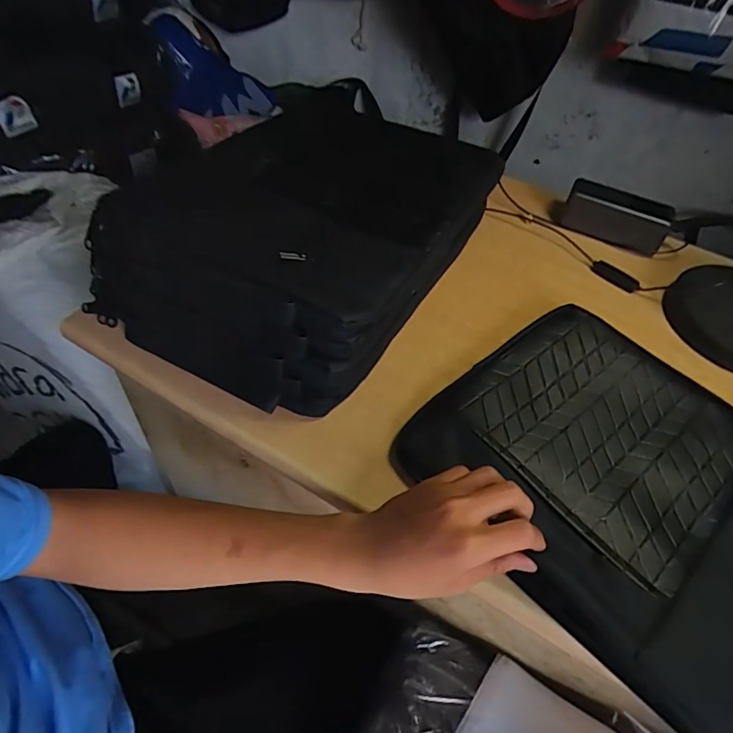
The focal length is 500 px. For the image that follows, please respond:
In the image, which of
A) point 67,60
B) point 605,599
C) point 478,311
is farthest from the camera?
point 67,60

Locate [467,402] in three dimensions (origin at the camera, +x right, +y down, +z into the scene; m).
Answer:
(0.088, 0.031, 0.439)

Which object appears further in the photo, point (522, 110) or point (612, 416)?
point (522, 110)

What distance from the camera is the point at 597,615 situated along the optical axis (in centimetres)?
33.4

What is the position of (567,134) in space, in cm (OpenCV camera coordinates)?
(45.7, -52.6, 113.6)

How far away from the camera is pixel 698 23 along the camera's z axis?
2.671ft

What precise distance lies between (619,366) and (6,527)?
51.0 centimetres

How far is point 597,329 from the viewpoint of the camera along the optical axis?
1.679ft

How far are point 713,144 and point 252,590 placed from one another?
3.835ft

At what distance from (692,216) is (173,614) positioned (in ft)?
4.033

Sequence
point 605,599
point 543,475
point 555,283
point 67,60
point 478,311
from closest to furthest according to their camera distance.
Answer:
1. point 605,599
2. point 543,475
3. point 478,311
4. point 555,283
5. point 67,60

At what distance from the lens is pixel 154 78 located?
110.8 centimetres

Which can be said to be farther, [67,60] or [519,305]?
[67,60]

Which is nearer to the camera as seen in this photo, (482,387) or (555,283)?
(482,387)

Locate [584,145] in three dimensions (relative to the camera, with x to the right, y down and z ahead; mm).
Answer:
(499, -506, 1145)

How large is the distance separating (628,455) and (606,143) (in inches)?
37.19

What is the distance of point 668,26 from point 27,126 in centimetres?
112.7

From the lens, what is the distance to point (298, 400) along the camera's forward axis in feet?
1.407

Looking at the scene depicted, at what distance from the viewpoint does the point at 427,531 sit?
12.69 inches

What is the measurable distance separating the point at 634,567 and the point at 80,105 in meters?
1.191

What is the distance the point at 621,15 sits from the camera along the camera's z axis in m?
0.885

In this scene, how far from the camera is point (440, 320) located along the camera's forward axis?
0.530m

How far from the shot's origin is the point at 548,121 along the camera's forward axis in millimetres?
1117
